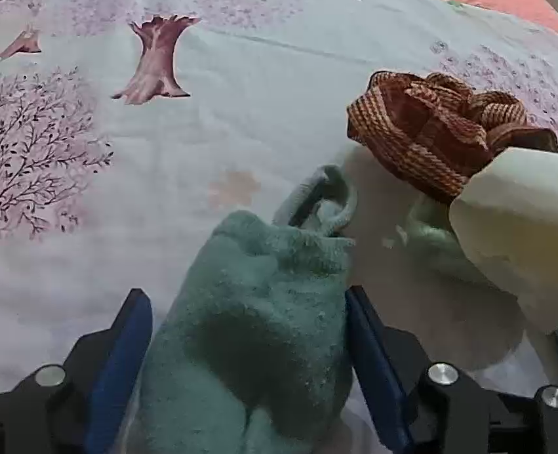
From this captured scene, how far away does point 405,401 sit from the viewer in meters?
0.073

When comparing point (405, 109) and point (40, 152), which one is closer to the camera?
point (405, 109)

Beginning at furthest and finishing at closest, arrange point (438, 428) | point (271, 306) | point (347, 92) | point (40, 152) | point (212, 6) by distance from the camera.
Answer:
1. point (212, 6)
2. point (347, 92)
3. point (40, 152)
4. point (271, 306)
5. point (438, 428)

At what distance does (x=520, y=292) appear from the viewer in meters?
0.099

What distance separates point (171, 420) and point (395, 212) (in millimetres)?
116

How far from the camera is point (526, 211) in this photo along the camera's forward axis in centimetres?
9.0

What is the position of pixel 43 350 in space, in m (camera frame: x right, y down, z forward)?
(-0.074, 0.041, 0.109)

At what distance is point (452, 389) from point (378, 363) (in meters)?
0.019

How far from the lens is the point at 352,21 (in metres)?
0.260

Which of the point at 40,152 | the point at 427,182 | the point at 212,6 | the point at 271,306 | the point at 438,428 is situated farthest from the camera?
the point at 212,6

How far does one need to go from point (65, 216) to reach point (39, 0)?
0.791 feet

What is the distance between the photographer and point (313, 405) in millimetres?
99

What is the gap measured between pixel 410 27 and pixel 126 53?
0.206 meters

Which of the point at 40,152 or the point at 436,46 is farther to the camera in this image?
the point at 436,46

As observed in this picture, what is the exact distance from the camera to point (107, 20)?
0.230m

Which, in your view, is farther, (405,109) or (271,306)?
(405,109)

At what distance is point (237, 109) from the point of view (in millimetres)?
186

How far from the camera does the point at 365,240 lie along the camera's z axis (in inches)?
5.92

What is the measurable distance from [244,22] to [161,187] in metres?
0.149

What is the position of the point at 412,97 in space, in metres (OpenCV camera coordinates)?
(0.045, -0.042, 0.125)

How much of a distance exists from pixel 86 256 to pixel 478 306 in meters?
0.145

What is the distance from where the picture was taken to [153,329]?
0.120 m

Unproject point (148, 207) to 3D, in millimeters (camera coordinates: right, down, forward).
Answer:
(-49, -7, 147)
